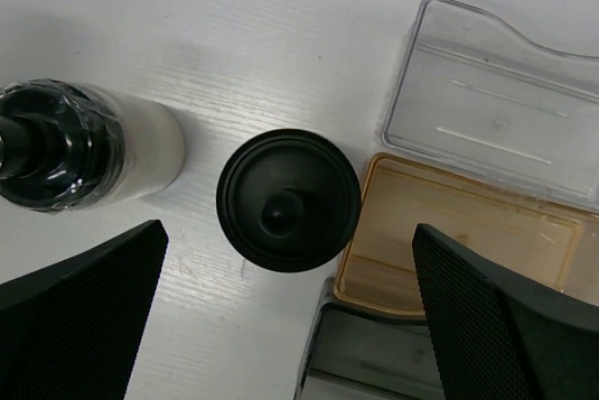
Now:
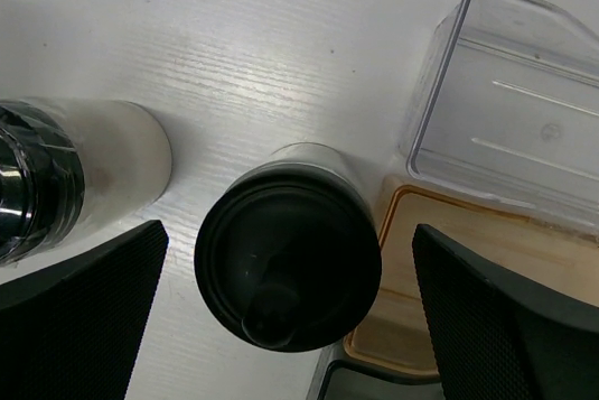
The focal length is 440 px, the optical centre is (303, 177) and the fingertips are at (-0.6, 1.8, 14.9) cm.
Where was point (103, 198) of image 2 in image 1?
[133, 171]
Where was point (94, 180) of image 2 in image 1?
[131, 149]
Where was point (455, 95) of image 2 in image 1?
[419, 90]
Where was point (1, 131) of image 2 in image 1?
[69, 100]
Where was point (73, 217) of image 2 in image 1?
[115, 176]
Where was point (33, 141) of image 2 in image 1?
[92, 109]
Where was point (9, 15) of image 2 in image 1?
[48, 28]
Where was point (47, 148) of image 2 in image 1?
[102, 115]
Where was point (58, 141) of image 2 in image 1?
[108, 112]
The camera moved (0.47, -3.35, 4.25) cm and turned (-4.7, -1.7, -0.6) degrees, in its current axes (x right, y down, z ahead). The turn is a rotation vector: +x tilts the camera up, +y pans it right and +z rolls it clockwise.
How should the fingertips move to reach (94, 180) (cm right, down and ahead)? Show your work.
Match in image 1: (131, 149)
Lens distortion: small
Without the rotation = (131, 149) rotated by (4.7, 1.7, 0.6) degrees = (145, 111)
Shift in y = 111 - 180 = -69 px
Pixels from centre = 111 - 177 = -66 px
Depth = (focal length × move down - pixels from centre × move ahead) / shift = (440 × (-3.35) - (-66) × 4.25) / (-69) = (-1474 - (-280.5)) / (-69) = -1193.5 / (-69) = 17.3 cm
Right of the camera = (x - centre x) × depth / focal length = (94 - 303) × 17.3 / 440 = -8.2 cm
Down from the camera = (y - centre y) × depth / focal length = (180 - 177) × 17.3 / 440 = 0.1 cm
From the fingertips = (right, down, depth) - fingertips = (-8.2, 0.1, 17.3) - (-0.6, 1.8, 14.9) = (-7.6, -1.7, 2.4) cm
Between the fingers? no
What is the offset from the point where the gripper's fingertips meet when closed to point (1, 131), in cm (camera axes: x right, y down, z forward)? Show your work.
Match in image 1: (69, 100)
Lens distortion: small
Without the rotation = (69, 100) rotated by (4.7, 1.7, 0.6) degrees = (82, 61)
Shift in x = 82 - 1 = 81 px
Pixels from centre = 82 - 303 = -221 px
Depth = (focal length × move right - pixels from centre × move ahead) / shift = (440 × 0.47 - (-221) × 4.25) / 81 = (206.8 - (-939.25)) / 81 = 1146.05 / 81 = 14.1 cm
Right of the camera ≈ -9.8 cm
Down from the camera ≈ -1.5 cm
From the fingertips = (right, down, depth) - fingertips = (-9.8, -1.5, 14.1) - (-0.6, 1.8, 14.9) = (-9.2, -3.3, -0.8) cm
Between the fingers? no
